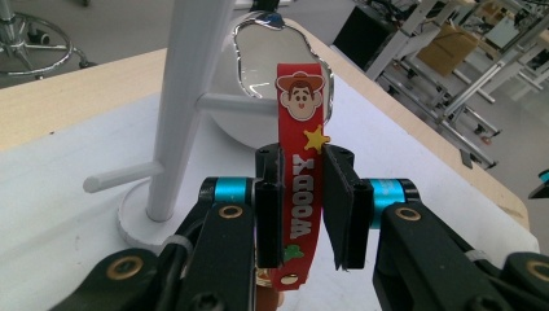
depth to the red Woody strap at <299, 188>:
9.7 centimetres
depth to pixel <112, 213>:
21.1 centimetres
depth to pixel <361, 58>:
190.4 centimetres
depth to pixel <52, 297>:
17.0 centimetres
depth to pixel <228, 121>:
24.8 centimetres
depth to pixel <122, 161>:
23.8 centimetres
